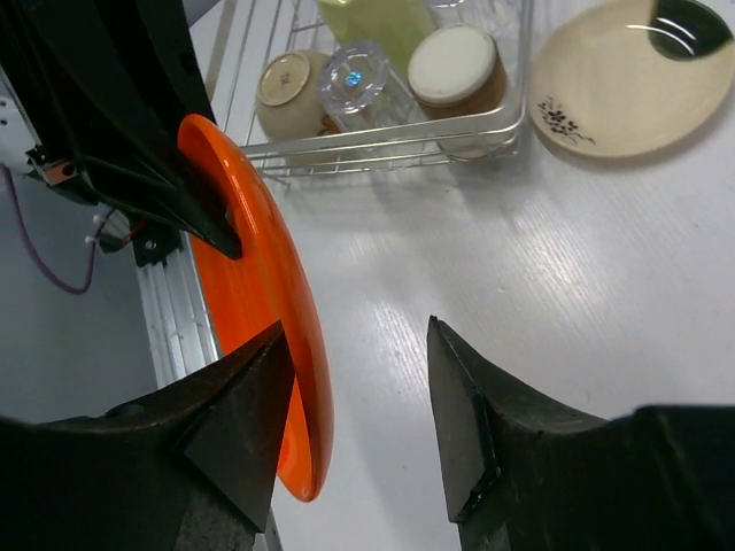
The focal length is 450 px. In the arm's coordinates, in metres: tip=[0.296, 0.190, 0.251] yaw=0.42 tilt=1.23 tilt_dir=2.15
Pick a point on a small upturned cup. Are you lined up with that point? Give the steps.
Small upturned cup: pixel (286, 94)
Going straight down, the gripper lands at: (360, 329)
Gap right in the image ~ -0.157 m
Gap up in the image ~ 0.263 m
Image right, in the arm's axes = (cos(yaw), sin(yaw)) = (cos(0.42), sin(0.42)) = (0.913, 0.408)
Image up, in the arm's axes = (-sin(yaw), cos(yaw)) = (-0.408, 0.913)
Move = gap right * image right + gap up * image up = -0.157 * (0.913, 0.408) + 0.263 * (-0.408, 0.913) = (-0.251, 0.176) m
New position = tip + move = (0.296, 0.190) + (-0.251, 0.176) = (0.045, 0.366) m
Length of the move = sqrt((-0.251)**2 + 0.176**2) = 0.307 m
Lined up (within 0.02 m)? 0.307 >= 0.02, so no
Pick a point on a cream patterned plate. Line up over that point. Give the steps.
Cream patterned plate: pixel (597, 87)
Going straight down, the gripper lands at: (360, 329)
Gap right in the image ~ 0.106 m
Gap up in the image ~ 0.244 m
Image right, in the arm's axes = (cos(yaw), sin(yaw)) = (cos(0.42), sin(0.42)) = (0.913, 0.408)
Image up, in the arm's axes = (-sin(yaw), cos(yaw)) = (-0.408, 0.913)
Move = gap right * image right + gap up * image up = 0.106 * (0.913, 0.408) + 0.244 * (-0.408, 0.913) = (-0.003, 0.266) m
New position = tip + move = (0.296, 0.190) + (-0.003, 0.266) = (0.293, 0.456) m
Length of the move = sqrt((-0.003)**2 + 0.266**2) = 0.266 m
Lined up already (within 0.02 m)? 0.266 >= 0.02, so no
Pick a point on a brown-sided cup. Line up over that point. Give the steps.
Brown-sided cup: pixel (459, 70)
Going straight down, the gripper lands at: (360, 329)
Gap right in the image ~ 0.012 m
Gap up in the image ~ 0.208 m
Image right, in the arm's axes = (cos(yaw), sin(yaw)) = (cos(0.42), sin(0.42)) = (0.913, 0.408)
Image up, in the arm's axes = (-sin(yaw), cos(yaw)) = (-0.408, 0.913)
Move = gap right * image right + gap up * image up = 0.012 * (0.913, 0.408) + 0.208 * (-0.408, 0.913) = (-0.074, 0.195) m
New position = tip + move = (0.296, 0.190) + (-0.074, 0.195) = (0.222, 0.385) m
Length of the move = sqrt((-0.074)**2 + 0.195**2) = 0.209 m
Lined up already (within 0.02 m)? 0.209 >= 0.02, so no
